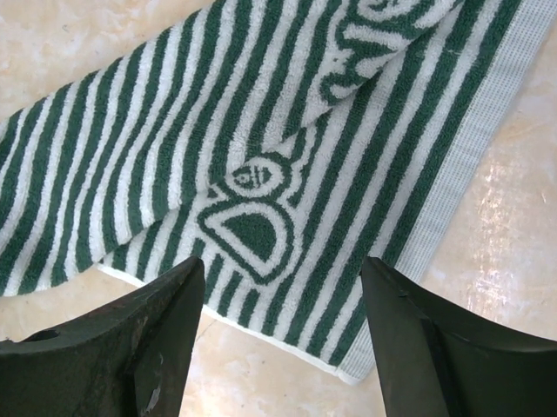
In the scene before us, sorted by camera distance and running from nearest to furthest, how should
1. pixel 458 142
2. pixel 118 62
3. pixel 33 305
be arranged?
pixel 458 142 → pixel 118 62 → pixel 33 305

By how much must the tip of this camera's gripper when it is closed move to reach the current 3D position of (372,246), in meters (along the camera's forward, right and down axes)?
(0.068, 0.052, 0.001)

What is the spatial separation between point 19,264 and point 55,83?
5.10 inches

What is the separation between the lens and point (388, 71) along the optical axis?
19.7 cm

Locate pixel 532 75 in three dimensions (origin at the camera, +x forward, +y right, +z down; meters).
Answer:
(0.179, 0.125, -0.066)

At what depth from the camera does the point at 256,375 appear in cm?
25.6

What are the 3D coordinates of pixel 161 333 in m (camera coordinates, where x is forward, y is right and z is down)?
(0.100, -0.031, 0.033)

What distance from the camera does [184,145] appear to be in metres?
0.213

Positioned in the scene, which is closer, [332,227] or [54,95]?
[332,227]

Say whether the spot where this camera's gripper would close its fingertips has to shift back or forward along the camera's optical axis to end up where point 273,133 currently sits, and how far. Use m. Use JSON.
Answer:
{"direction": "forward", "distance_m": 0.050}

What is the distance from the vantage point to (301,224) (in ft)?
0.753

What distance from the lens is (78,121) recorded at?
249 mm

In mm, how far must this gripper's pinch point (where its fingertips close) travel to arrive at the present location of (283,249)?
88

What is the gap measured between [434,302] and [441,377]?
0.080 feet

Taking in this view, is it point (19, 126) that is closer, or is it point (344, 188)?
point (344, 188)

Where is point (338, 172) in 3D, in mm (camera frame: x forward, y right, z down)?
(216, 35, -21)

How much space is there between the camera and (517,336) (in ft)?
0.228

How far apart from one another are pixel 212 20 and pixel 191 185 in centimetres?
9.5

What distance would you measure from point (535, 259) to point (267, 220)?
5.91 inches

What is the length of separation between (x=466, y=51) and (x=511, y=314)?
142 mm

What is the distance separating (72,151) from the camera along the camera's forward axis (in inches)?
9.89

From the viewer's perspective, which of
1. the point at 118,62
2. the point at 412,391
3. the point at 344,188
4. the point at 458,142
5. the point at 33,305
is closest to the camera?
the point at 412,391

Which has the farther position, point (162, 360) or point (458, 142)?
point (458, 142)

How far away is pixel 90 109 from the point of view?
24.7 centimetres

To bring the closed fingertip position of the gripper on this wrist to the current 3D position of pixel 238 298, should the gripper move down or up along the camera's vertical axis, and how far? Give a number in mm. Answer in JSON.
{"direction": "down", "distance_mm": 38}

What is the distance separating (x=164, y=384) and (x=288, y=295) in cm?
13.7

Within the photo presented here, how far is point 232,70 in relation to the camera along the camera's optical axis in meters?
0.214
